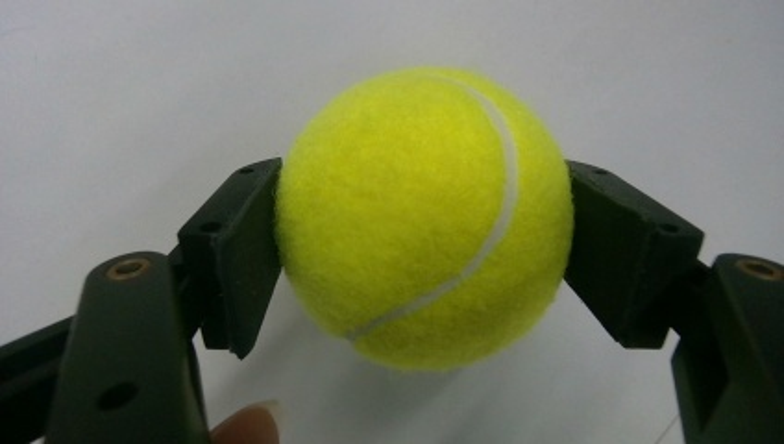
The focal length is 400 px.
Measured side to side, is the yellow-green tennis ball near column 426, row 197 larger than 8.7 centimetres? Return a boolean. False
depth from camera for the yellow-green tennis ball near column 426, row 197 7.7 centimetres.
